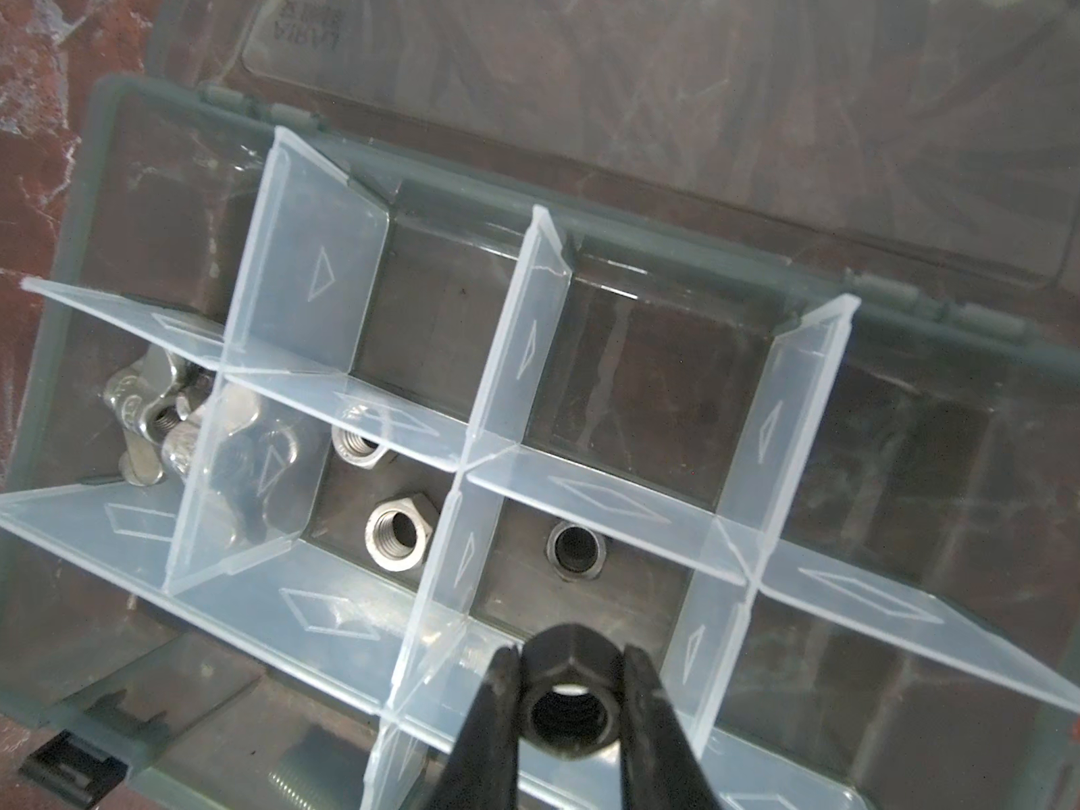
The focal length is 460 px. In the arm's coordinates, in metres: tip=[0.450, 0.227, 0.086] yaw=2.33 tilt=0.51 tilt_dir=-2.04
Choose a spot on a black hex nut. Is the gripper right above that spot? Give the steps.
Black hex nut: pixel (568, 673)
Going straight down, the gripper lands at: (559, 669)
Gap right in the image ≈ 0.003 m
Gap up in the image ≈ 0.005 m
Image right, in the arm's axes = (cos(yaw), sin(yaw)) = (cos(2.33), sin(2.33)) = (-0.688, 0.725)
Image up, in the arm's axes = (-sin(yaw), cos(yaw)) = (-0.725, -0.688)
Move = gap right · image right + gap up · image up = 0.003 · (-0.688, 0.725) + 0.005 · (-0.725, -0.688) = (-0.006, -0.001) m
New position = tip + move = (0.450, 0.227) + (-0.006, -0.001) = (0.444, 0.226) m
Distance to move = √((-0.006)² + (-0.001)²) = 0.006 m
Lined up (within 0.02 m)? 0.006 < 0.02, so yes
